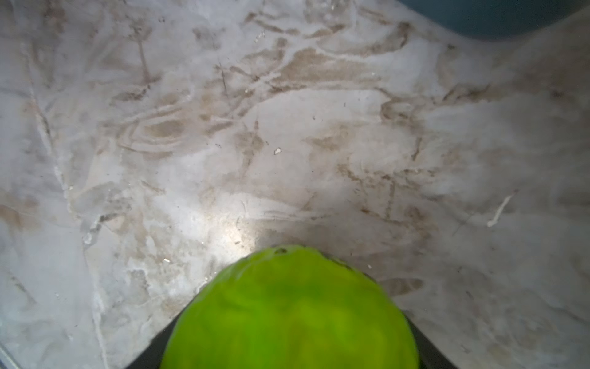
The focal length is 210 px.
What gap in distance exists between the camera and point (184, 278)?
5.27 inches

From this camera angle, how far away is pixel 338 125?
108 mm

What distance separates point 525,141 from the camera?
9.2cm

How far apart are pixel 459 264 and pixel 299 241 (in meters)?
0.079

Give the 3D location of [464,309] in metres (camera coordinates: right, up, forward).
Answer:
(0.086, -0.058, 0.102)

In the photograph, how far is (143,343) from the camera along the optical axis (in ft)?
0.473

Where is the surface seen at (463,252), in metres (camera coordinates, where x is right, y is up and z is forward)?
(0.084, -0.032, 0.100)

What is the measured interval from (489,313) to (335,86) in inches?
5.07

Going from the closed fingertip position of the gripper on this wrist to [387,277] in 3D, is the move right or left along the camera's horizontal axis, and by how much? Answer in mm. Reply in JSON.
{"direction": "right", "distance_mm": 50}

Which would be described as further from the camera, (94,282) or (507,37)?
(94,282)

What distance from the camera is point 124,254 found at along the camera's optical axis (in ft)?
0.467

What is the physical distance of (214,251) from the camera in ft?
0.420

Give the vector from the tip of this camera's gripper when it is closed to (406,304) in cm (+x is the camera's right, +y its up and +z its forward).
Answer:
(5.9, -0.8, 1.2)

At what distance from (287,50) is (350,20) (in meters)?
0.034

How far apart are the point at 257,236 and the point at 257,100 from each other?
73 millimetres

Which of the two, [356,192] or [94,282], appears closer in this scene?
[356,192]

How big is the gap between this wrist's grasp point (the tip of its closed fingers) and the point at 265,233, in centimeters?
3.8

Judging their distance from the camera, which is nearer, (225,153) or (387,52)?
(387,52)

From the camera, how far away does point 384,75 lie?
102mm

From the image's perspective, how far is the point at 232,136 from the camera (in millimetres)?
121

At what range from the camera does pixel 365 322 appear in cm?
5.2

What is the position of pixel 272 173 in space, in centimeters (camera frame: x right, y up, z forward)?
(-1.1, 0.5, 11.7)

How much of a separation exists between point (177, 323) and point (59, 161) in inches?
6.48

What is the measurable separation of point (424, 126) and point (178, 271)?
16.3 centimetres

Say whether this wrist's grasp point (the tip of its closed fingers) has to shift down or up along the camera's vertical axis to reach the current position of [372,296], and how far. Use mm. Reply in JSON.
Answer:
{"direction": "up", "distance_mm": 21}
